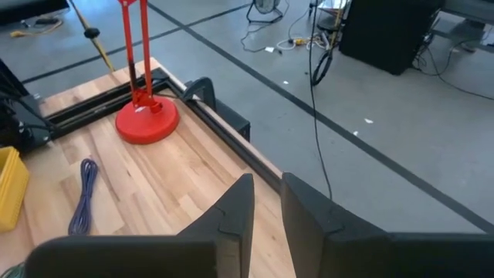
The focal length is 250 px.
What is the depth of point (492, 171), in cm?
149.0
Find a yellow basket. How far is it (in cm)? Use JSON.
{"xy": [14, 174], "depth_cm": 46.7}
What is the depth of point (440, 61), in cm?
225.6
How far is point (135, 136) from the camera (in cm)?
55.7
